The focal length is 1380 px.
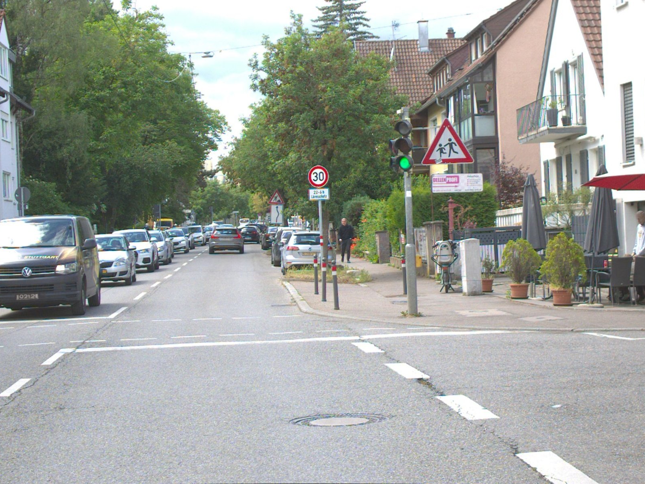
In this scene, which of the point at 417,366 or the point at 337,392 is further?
the point at 417,366

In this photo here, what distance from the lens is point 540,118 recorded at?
42.4 metres

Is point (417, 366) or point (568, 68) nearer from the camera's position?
point (417, 366)

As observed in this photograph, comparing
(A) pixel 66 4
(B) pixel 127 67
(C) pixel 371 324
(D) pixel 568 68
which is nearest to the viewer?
(C) pixel 371 324

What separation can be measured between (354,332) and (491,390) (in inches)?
313

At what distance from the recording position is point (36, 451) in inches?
379

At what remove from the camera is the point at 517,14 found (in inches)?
2207

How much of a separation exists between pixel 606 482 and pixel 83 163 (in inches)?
2691

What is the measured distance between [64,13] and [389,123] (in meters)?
36.6

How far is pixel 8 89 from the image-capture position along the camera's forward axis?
193 ft

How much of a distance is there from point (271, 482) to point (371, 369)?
21.4ft

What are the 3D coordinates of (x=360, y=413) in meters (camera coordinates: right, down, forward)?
(0.31, 1.40, 11.39)

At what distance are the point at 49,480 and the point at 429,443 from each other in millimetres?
2682

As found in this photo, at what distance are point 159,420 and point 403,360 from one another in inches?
199

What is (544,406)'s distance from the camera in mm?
11382

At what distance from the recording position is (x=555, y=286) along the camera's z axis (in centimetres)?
2887

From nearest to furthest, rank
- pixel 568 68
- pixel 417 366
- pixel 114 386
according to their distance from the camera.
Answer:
pixel 114 386, pixel 417 366, pixel 568 68

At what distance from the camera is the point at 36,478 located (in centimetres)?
876

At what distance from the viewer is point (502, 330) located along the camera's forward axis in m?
20.1

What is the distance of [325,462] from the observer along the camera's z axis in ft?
29.8

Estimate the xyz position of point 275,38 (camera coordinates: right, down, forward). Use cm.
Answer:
(-138, -596, 4076)

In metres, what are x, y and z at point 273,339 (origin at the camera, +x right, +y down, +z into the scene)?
(-0.70, 1.36, 19.50)

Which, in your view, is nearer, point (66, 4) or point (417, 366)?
point (417, 366)
